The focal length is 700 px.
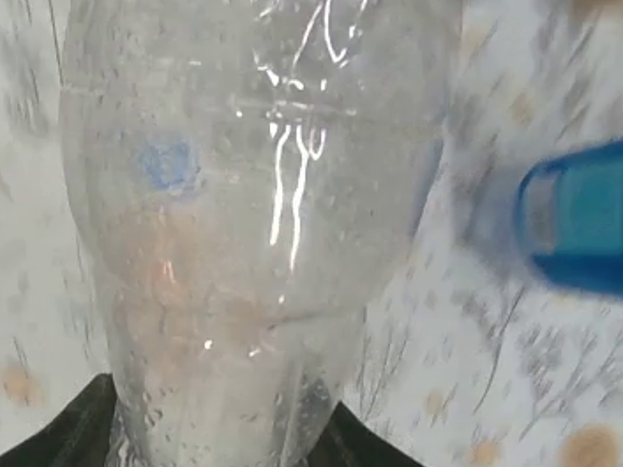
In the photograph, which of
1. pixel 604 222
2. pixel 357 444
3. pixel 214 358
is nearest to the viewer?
pixel 357 444

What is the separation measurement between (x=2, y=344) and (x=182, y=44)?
199 millimetres

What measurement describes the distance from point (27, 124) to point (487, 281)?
0.23 m

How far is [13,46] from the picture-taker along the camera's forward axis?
275 mm

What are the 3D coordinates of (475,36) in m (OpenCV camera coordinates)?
(0.075, -0.092, 0.348)

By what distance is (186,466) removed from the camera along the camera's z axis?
4.82 inches

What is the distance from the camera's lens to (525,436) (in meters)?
0.36

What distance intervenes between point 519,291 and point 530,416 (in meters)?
0.07

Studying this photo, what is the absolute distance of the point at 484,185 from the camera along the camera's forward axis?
35.2 cm

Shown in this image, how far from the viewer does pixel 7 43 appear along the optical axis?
0.27m

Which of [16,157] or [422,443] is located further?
[422,443]

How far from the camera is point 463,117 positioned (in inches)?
13.67

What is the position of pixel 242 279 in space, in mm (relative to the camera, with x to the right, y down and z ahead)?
(-13, 9, 128)

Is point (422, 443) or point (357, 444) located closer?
point (357, 444)

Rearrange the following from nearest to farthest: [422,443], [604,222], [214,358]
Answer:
1. [214,358]
2. [604,222]
3. [422,443]

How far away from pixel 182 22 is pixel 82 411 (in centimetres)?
7.1

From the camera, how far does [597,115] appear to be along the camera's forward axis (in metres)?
0.37

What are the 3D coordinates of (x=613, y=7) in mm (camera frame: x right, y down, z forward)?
(146, -109, 373)

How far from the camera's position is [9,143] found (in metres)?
0.28

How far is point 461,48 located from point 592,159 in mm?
92

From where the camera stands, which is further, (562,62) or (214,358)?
(562,62)

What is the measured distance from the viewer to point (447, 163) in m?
0.34
